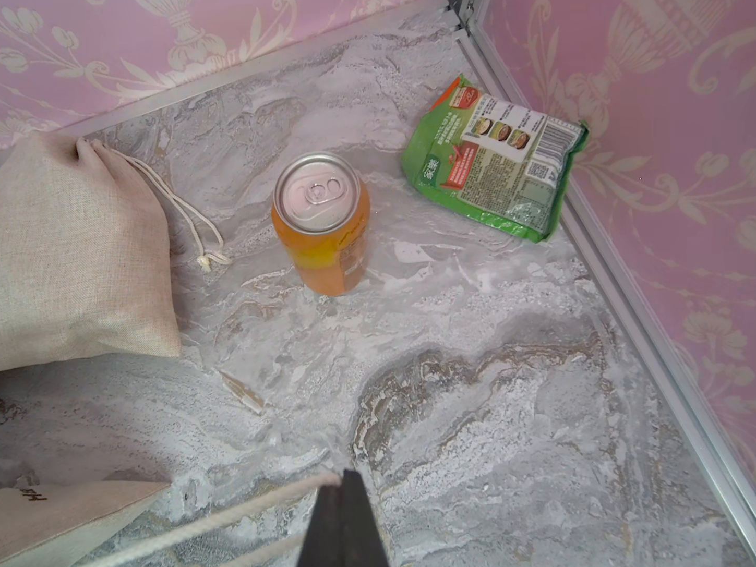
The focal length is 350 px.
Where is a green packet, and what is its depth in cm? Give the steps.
Position in the image: (488, 157)
Edges: (417, 127), (566, 186)
Size in the image = sqrt((566 - 417)^2 + (186 - 127)^2) = 160 px
Real size: about 14.3 cm
Distance = focal length * real size / size in the image = 350 * 14.3 / 160 = 31.3 cm
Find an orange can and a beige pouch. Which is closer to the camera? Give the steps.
Orange can: pixel (321, 211), depth: about 21.3 cm
Beige pouch: pixel (60, 269), depth: about 26.6 cm
Comparison: 21.3 < 26.6
Answer: orange can
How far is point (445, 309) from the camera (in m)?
0.310
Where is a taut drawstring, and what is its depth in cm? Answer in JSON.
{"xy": [209, 256], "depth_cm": 33.3}
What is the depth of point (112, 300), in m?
0.265
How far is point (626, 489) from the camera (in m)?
0.267
